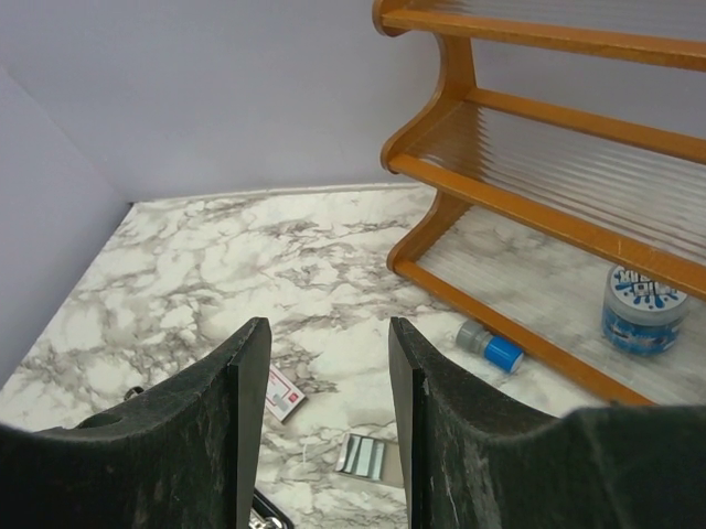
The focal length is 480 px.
Question: Let me know the depth of point 191,409.
Answer: The depth is 3.1 inches.

Question: What's the depth of point 352,269 in this frame?
Answer: I'd say 25.4 inches.

Question: The blue-capped tube @ 490,349: less than 10 inches from camera?
Answer: No.

Question: What is the distance between the camera and the blue jar @ 643,309?
Answer: Looks like 15.6 inches.

Question: So how far away from us is point 309,200 in this picture?
Answer: The depth is 30.4 inches.

Question: Which is the more distant of point 671,268 and point 681,377?
Answer: I'd go with point 681,377.

